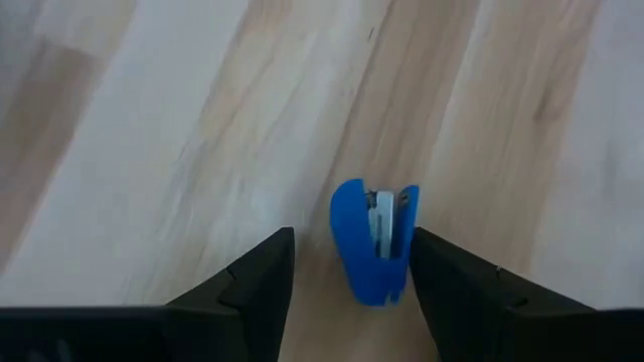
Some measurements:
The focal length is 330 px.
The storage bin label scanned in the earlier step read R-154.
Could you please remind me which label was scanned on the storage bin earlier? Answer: The storage bin label scanned earlier was R-154.
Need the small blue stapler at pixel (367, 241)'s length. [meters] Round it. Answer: The overall length of the small blue stapler at pixel (367, 241) works out to 0.03 m.
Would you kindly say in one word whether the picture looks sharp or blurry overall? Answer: Blurry.
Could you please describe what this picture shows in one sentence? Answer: A small blue object with a metal strip, which looks like a mini stapler, is between two black gripper fingers over a wooden surface.
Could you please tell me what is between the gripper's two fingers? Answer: A small blue object that looks like a stapler is between the two fingers.
